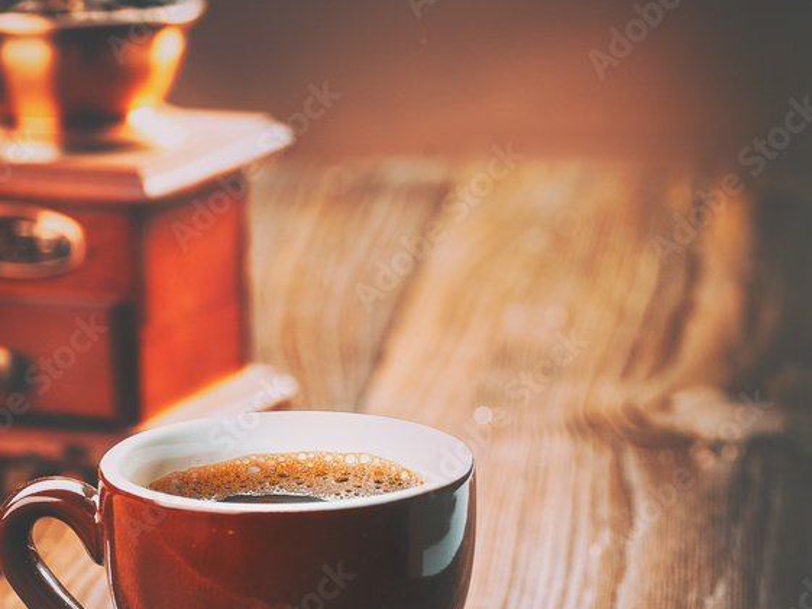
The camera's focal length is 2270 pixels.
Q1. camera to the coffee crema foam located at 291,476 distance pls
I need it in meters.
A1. 0.515m

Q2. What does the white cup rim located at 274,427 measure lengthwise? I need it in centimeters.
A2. 8.3cm

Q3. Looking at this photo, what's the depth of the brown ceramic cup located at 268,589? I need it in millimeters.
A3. 458mm

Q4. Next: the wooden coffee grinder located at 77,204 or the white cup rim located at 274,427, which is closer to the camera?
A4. The white cup rim

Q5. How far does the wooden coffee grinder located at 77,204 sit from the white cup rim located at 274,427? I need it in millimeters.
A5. 250mm

